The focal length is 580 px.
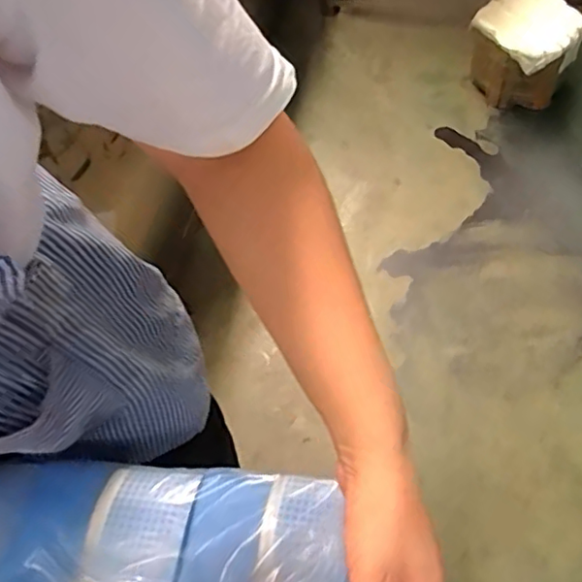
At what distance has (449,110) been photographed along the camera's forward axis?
1.63m

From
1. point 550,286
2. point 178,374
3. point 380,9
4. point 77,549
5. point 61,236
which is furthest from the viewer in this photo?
point 380,9

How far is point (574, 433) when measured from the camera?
45.30 inches

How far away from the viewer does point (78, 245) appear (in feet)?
1.54

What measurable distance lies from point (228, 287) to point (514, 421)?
0.74 meters

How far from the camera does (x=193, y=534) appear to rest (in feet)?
1.60

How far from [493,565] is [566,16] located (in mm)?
1340

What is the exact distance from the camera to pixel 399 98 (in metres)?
1.63

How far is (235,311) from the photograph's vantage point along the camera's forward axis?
4.753 ft

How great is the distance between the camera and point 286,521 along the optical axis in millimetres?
474

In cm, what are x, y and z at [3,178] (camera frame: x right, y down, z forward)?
(-11.9, -4.9, 27.1)

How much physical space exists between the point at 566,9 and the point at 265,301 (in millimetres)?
1499

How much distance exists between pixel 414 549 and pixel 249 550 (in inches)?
7.49

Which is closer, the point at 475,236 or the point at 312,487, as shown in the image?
the point at 312,487

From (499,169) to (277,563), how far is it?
1304 mm

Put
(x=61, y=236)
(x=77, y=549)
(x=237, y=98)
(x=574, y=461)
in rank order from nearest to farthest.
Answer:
(x=237, y=98), (x=61, y=236), (x=77, y=549), (x=574, y=461)

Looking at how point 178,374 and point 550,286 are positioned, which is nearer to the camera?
point 178,374

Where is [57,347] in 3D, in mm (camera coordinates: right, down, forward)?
(-158, 37, 447)

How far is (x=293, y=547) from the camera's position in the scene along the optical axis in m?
0.46

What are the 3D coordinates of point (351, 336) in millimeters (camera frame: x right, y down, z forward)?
(36, 25, 336)

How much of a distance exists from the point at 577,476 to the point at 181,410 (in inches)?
33.43

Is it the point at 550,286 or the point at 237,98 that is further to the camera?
the point at 550,286

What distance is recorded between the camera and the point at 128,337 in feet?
1.76
